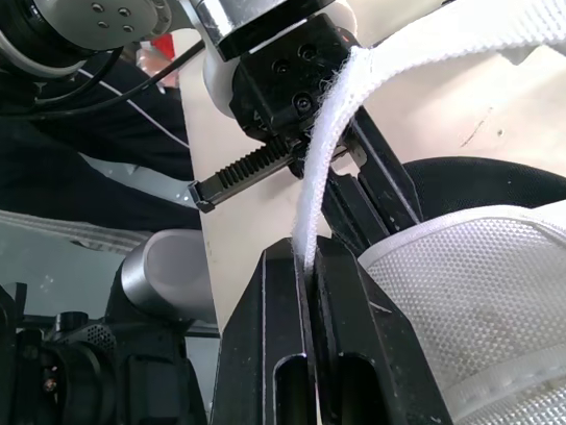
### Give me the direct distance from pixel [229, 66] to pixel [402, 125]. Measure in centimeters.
9 centimeters

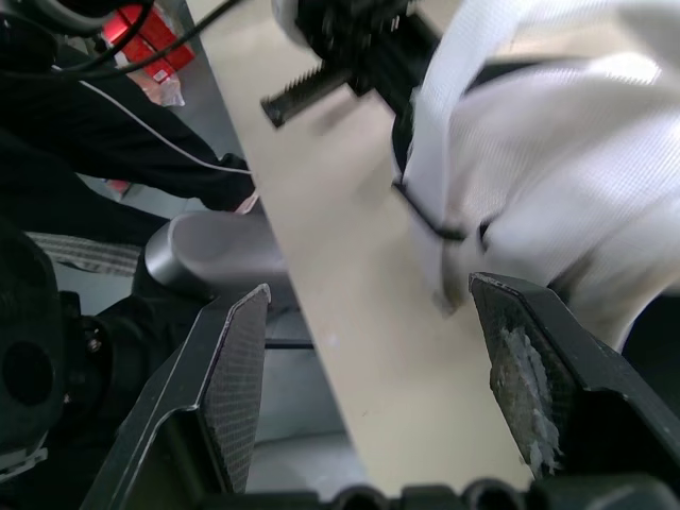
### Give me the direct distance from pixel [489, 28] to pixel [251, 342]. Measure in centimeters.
9 centimeters

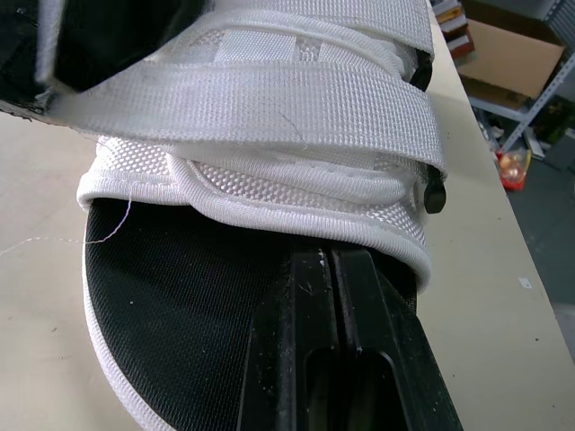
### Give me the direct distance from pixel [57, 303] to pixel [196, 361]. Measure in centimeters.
5 centimeters

